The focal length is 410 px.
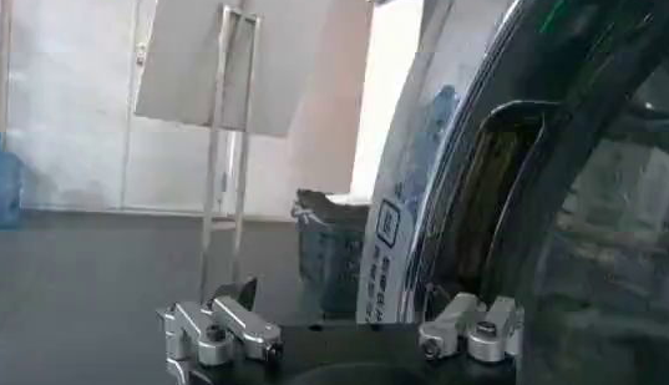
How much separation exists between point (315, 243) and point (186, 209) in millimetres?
2000

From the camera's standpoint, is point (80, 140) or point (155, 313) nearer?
point (155, 313)

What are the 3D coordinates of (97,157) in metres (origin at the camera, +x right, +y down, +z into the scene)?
(-1.705, -0.251, 2.894)

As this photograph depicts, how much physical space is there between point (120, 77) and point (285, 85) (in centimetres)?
204.8

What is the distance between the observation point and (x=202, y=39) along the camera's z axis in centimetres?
122.8

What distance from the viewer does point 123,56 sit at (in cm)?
288.8

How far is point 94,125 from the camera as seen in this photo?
286.2 centimetres

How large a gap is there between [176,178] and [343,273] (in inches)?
83.87

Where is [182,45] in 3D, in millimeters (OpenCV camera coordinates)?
(-453, -437, 1204)

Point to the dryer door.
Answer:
(564, 203)

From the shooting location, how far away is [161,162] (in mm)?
3052

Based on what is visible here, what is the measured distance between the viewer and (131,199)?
3004 mm

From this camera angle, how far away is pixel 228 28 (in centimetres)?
125.2

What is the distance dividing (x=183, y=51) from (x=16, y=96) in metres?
2.242

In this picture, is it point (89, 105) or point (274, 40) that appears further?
point (89, 105)

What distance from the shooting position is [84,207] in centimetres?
287.7

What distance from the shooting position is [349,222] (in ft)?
4.539
